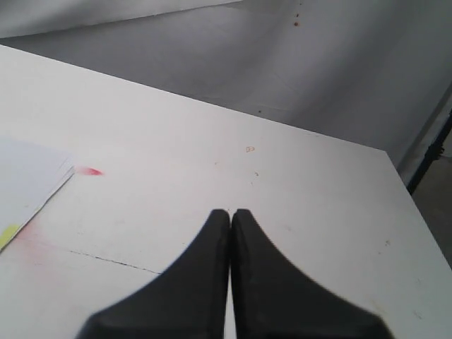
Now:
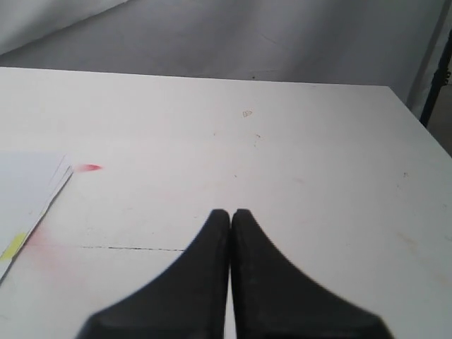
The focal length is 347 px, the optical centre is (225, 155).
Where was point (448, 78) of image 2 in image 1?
[441, 153]
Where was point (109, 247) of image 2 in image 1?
[96, 257]
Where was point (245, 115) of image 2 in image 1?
[247, 150]
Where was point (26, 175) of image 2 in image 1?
[28, 167]
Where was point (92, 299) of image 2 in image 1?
[71, 307]
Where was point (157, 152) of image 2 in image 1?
[158, 170]
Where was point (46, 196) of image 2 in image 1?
[44, 192]
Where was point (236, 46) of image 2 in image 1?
[250, 79]
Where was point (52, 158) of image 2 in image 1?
[56, 155]
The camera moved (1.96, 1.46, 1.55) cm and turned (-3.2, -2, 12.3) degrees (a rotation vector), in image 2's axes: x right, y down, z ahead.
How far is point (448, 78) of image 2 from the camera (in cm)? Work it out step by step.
Same point in image 1: (441, 153)
Lens distortion: small
Without the rotation = (441, 153) rotated by (3.2, 2, -12.3) degrees = (452, 85)
Parallax in y = 85 - 78 = 7 px, too small to triangulate
Depth by eye: about 90.2 cm
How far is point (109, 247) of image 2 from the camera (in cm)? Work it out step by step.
Same point in image 1: (96, 257)
Lens distortion: small
Without the rotation = (96, 257) rotated by (3.2, 2, -12.3) degrees = (133, 258)
Parallax in x = 133 - 109 = 24 px
Pixels from centre = 133 - 225 = -92 px
Depth = (focal length * move right - pixels from centre * move ahead) / parallax = (347 * 1.96 - (-92) * 1.55) / 24 = (680.12 - (-142.6)) / 24 = 822.72 / 24 = 34.3 cm
